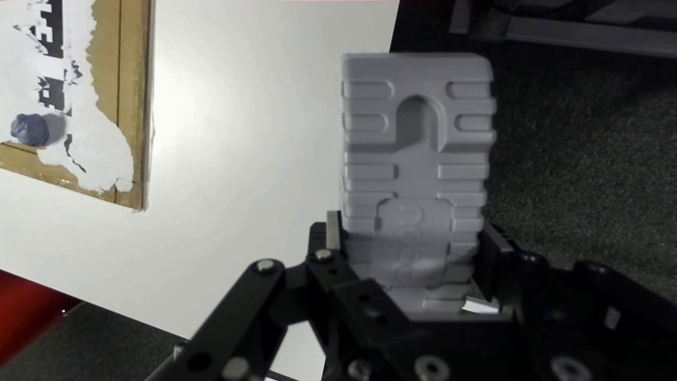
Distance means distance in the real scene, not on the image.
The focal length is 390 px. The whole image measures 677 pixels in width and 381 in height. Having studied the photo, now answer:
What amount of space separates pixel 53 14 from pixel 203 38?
13.9 centimetres

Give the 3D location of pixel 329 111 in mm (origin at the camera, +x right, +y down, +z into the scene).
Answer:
(-7, -58, 279)

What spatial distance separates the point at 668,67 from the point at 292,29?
0.936 metres

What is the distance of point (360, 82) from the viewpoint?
0.427 feet

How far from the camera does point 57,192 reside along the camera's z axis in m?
0.366

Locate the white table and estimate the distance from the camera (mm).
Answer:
(243, 132), 301 mm

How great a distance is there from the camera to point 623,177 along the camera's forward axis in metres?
0.899

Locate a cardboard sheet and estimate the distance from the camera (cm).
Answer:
(131,105), 31.8 cm

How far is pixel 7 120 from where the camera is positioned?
0.359 metres

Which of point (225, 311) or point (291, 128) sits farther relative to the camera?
point (291, 128)

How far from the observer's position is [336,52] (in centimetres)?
26.9

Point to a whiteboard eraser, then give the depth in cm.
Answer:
[418, 169], 13.6 cm

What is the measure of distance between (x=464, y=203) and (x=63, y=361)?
1997 mm

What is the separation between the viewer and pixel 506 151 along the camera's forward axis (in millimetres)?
949

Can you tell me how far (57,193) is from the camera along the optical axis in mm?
367

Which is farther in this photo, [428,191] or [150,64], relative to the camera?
[150,64]

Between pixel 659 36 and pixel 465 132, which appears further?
pixel 659 36

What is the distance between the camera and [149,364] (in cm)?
146.9

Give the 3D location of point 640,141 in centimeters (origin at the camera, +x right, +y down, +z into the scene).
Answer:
(68.2, -11.3, 87.2)

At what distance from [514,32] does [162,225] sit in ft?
2.586
